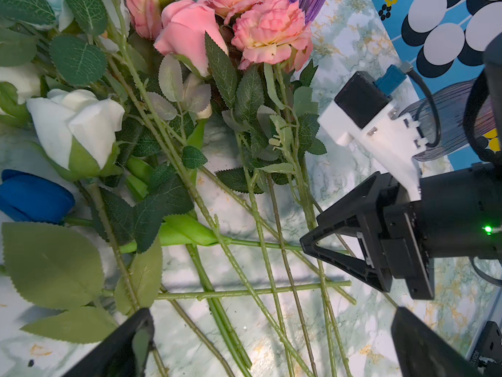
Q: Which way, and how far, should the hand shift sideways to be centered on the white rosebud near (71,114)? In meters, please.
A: Left by 0.133 m.
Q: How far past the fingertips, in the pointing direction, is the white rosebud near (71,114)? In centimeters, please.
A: About 10.4 cm.
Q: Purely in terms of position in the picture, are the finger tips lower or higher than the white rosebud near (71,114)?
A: Lower.
